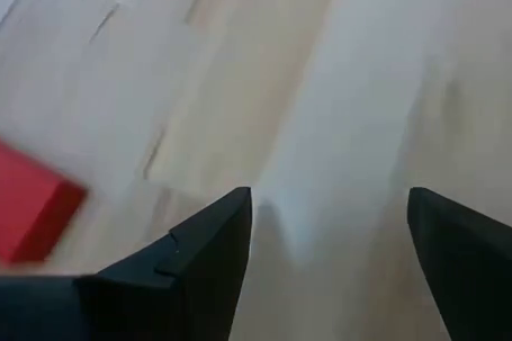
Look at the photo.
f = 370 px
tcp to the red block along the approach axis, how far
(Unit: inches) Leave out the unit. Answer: 0.3
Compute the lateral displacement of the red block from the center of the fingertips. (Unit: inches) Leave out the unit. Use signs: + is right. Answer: -4.2
